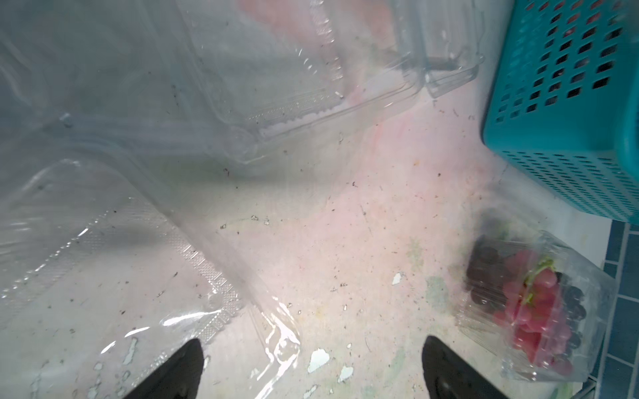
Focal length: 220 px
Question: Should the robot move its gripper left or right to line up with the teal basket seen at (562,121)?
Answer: right

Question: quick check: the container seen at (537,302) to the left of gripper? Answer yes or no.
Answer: no

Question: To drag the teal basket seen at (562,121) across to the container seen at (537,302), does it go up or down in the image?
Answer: down

